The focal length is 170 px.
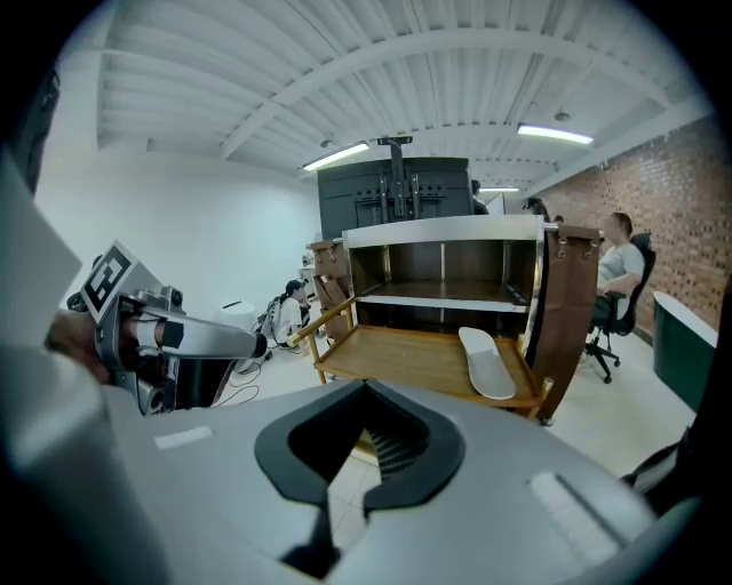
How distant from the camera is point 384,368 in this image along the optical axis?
1.602ft

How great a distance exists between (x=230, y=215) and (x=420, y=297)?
302.4 cm

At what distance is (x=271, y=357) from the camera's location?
1.660 meters

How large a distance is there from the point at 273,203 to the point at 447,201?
3.085 m

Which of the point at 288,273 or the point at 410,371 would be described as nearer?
the point at 410,371

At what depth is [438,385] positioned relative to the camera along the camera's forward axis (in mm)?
397

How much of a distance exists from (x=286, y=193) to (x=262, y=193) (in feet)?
1.867

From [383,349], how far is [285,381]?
120.6 cm

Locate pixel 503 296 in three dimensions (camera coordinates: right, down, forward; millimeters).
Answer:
(552, 16, 590)

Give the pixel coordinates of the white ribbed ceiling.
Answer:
[378, 69]

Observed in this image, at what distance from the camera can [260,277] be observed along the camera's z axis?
2718 mm

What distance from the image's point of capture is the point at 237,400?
3.501 ft

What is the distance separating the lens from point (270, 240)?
9.376 feet

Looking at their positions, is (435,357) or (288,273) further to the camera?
(288,273)

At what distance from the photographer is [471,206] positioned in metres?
1.095

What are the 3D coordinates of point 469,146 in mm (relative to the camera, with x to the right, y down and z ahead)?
(2039, -2900, 2514)

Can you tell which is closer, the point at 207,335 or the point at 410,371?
the point at 207,335

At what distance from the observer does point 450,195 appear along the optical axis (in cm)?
108.8
